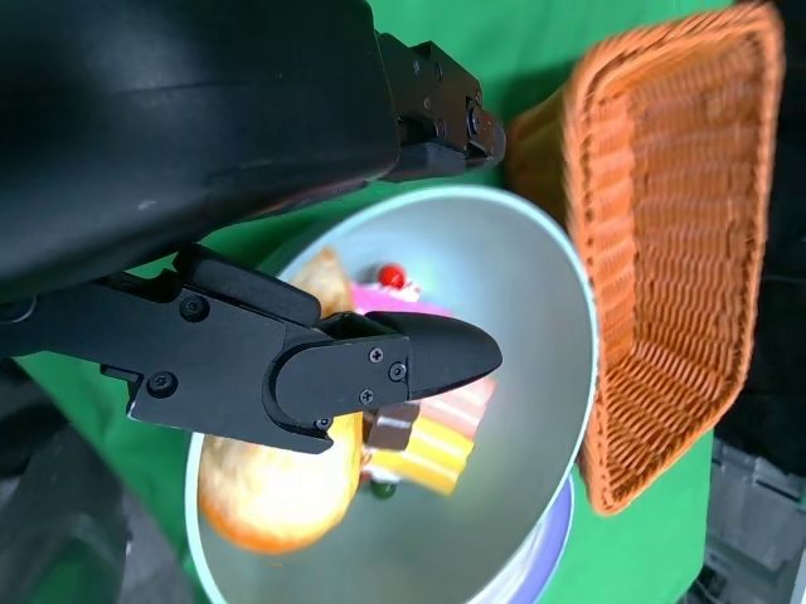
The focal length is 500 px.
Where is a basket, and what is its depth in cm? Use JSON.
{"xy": [647, 156], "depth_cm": 35.8}
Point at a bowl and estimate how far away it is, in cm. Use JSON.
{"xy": [488, 257], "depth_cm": 25.2}
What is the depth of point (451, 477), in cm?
25.9
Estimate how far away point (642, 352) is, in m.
0.413
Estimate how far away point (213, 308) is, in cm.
8.5
